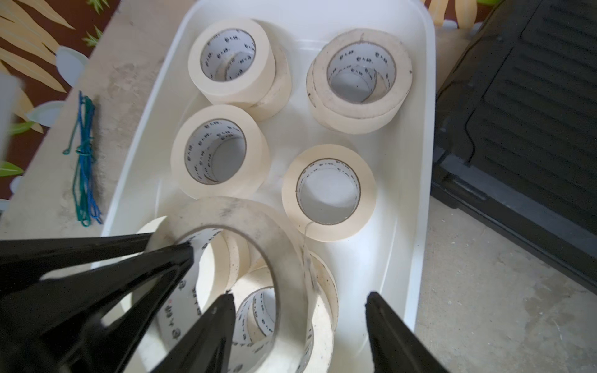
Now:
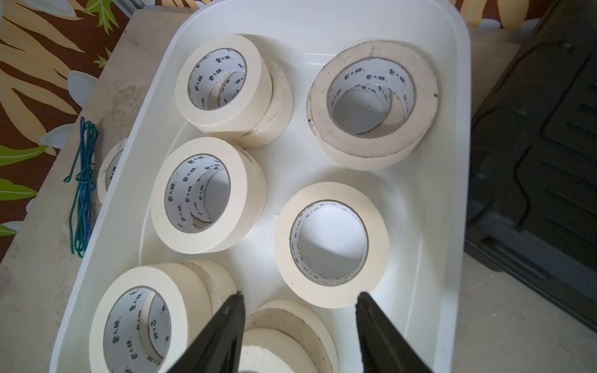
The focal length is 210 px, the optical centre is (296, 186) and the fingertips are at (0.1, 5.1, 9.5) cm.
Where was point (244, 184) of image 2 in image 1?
[259, 143]
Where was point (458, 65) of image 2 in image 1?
[426, 49]
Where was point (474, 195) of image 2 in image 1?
[438, 143]
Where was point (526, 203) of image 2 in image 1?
[472, 147]
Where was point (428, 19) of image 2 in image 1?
[404, 13]
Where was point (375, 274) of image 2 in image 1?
[365, 215]
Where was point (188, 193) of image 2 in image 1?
[201, 157]
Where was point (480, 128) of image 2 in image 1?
[442, 98]
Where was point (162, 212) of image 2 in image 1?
[182, 168]
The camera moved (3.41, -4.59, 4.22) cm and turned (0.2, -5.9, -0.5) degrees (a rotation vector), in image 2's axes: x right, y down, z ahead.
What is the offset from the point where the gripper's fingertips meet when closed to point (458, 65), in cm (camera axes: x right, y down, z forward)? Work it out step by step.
Match in image 1: (426, 49)
Lens distortion: small, but non-square pixels can throw off triangulation
Depth ≈ 17.1 cm
Right of the camera ≈ 13.2 cm
Down from the camera ≈ -9.2 cm
Offset = (right, down, depth) - fingertips = (13.2, -9.2, 17.1) - (0.1, 5.1, 9.5) = (13.1, -14.3, 7.6) cm
Between the fingers? no
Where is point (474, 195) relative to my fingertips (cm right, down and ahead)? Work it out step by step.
Match in image 1: (438, 143)
Lens distortion: small, but non-square pixels can throw off triangulation
Depth ≈ 16.0 cm
Right of the camera = (x - centre x) · depth / focal length = (474 - 296) · 16.0 / 210 = 13.6 cm
Down from the camera = (y - centre y) · depth / focal length = (195 - 186) · 16.0 / 210 = 0.7 cm
Offset = (right, down, depth) - fingertips = (13.6, 0.7, 16.0) - (0.1, 5.1, 9.5) = (13.5, -4.4, 6.5) cm
Between the fingers? no
